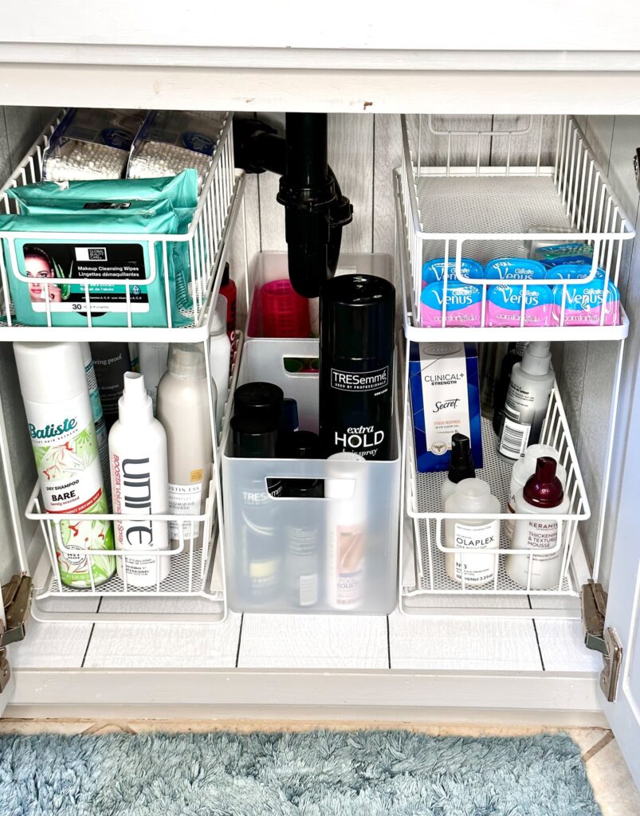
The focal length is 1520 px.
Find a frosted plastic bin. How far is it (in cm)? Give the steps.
Location: (308, 528)
Edge pixels: (268, 339), (330, 611)
Apparent size = √((330 − 268)² + (611 − 339)²) = 279 px
Actual size ≈ 30.6 cm
Depth = focal length × actual size ÷ apparent size = 1520 × 30.6 ÷ 279 = 166.7 cm
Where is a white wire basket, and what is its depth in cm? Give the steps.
Location: (182, 554)
Edge pixels: (38, 617), (220, 490)
Apparent size = √((220 − 38)² + (617 − 490)²) = 222 px
Actual size ≈ 25.0 cm
Depth = focal length × actual size ÷ apparent size = 1520 × 25.0 ÷ 222 = 171.2 cm
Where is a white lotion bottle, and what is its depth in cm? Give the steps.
Location: (139, 485)
Edge pixels: (131, 371), (144, 585)
Apparent size = √((144 − 131)² + (585 − 371)²) = 214 px
Actual size ≈ 23.2 cm
Depth = focal length × actual size ÷ apparent size = 1520 × 23.2 ÷ 214 = 164.8 cm
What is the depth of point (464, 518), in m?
1.647
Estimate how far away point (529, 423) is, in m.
1.837
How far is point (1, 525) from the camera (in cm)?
164.1
